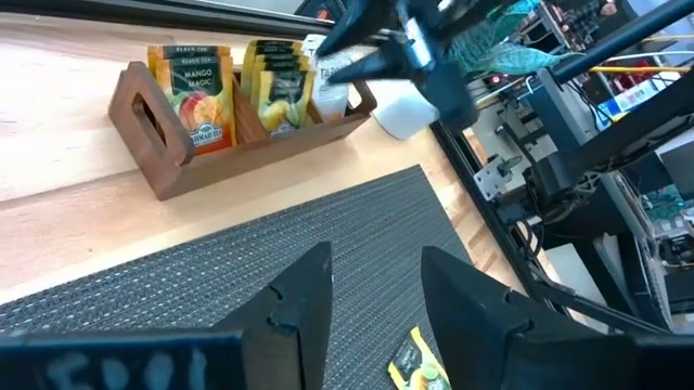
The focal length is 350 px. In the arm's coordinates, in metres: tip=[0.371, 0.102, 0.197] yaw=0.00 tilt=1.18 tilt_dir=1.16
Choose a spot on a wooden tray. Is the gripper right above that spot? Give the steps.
Wooden tray: at (164, 163)
Spot straight below the gripper: (162, 363)
Offset right in the picture: about -0.049 m
Offset up in the picture: about 0.111 m
Picture right, in the arm's axes = (cos(yaw), sin(yaw)) = (cos(0.00), sin(0.00)) = (1.000, 0.000)
Picture up, in the arm's axes = (-sin(yaw), cos(yaw)) = (0.000, 1.000)
Move = offset right * picture right + offset up * picture up = -0.049 * (1.000, 0.000) + 0.111 * (0.000, 1.000) = (-0.049, 0.111) m
Target = tip + move = (0.371, 0.102) + (-0.049, 0.111) = (0.322, 0.213) m
Length of the move = sqrt((-0.049)^2 + 0.111^2) = 0.121 m
Lined up (within 0.02 m)? 0.121 >= 0.02, so no
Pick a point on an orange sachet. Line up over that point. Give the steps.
Orange sachet: at (195, 92)
Spot straight below the gripper: (162, 363)
Offset right in the picture: about -0.051 m, ignoring height (the point only appears right of the landing spot because of the viewpoint)
Offset up in the picture: about 0.167 m
Picture right, in the arm's axes = (cos(yaw), sin(yaw)) = (cos(0.00), sin(0.00)) = (1.000, 0.000)
Picture up, in the arm's axes = (-sin(yaw), cos(yaw)) = (0.000, 1.000)
Move = offset right * picture right + offset up * picture up = -0.051 * (1.000, 0.000) + 0.167 * (0.000, 1.000) = (-0.051, 0.167) m
Target = tip + move = (0.371, 0.102) + (-0.051, 0.167) = (0.320, 0.269) m
Length of the move = sqrt((-0.051)^2 + 0.167^2) = 0.175 m
Lined up before moving (within 0.02 m)? 0.175 >= 0.02, so no
